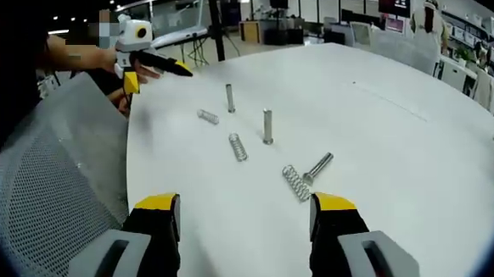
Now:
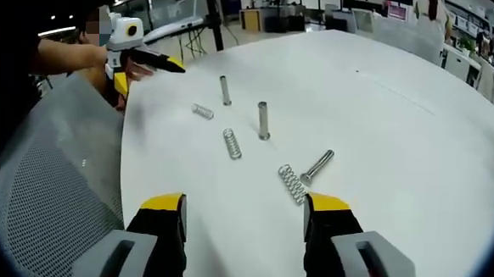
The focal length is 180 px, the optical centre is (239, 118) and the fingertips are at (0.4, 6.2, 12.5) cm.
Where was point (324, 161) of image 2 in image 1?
[324, 163]
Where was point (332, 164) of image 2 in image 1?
[331, 166]
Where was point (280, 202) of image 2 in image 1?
[283, 202]
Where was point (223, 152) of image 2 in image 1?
[229, 154]
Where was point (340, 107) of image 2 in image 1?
[338, 115]
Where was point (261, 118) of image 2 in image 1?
[265, 124]
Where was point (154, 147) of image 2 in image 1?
[160, 150]
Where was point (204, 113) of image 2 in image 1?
[211, 118]
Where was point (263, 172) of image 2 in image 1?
[267, 174]
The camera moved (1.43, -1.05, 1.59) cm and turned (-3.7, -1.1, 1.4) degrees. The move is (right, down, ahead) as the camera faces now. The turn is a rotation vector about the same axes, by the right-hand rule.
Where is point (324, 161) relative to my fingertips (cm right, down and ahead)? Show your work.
In image 1: (324, 163)
Lens distortion: significant, but it mostly cancels in the depth
Corrected for the turn = (324, 163) rotated by (3.7, 1.1, -1.4) degrees = (328, 149)
Disparity in y = 149 - 161 = -12 px
Pixels from centre = 149 - 118 = 31 px
Depth = (focal length * move down - pixels from centre * move ahead) / disparity = (180 * (-1.05) - 31 * 1.59) / (-12) = (-189 - 49.29) / (-12) = -238.29 / (-12) = 19.9 cm
Right of the camera ~ 10.5 cm
Down from the camera ~ 5.4 cm
From the fingertips = (right, down, depth) - fingertips = (10.5, 5.4, 19.9) - (0.4, 6.2, 12.5) = (10.1, -0.8, 7.4) cm
Is that point where the fingertips would close? no
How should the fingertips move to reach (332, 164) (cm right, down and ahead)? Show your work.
In image 1: (331, 166)
Lens distortion: significant, but it mostly cancels in the depth
Corrected for the turn = (331, 166) rotated by (3.7, 1.1, -1.4) degrees = (335, 152)
Disparity in y = 152 - 164 = -12 px
Pixels from centre = 152 - 118 = 34 px
Depth = (focal length * move down - pixels from centre * move ahead) / disparity = (180 * (-1.05) - 34 * 1.59) / (-12) = (-189 - 54.06) / (-12) = -243.06 / (-12) = 20.3 cm
Right of the camera ~ 11.9 cm
Down from the camera ~ 6.0 cm
From the fingertips = (right, down, depth) - fingertips = (11.9, 6.0, 20.3) - (0.4, 6.2, 12.5) = (11.5, -0.2, 7.8) cm
Is that point where the fingertips would close? no
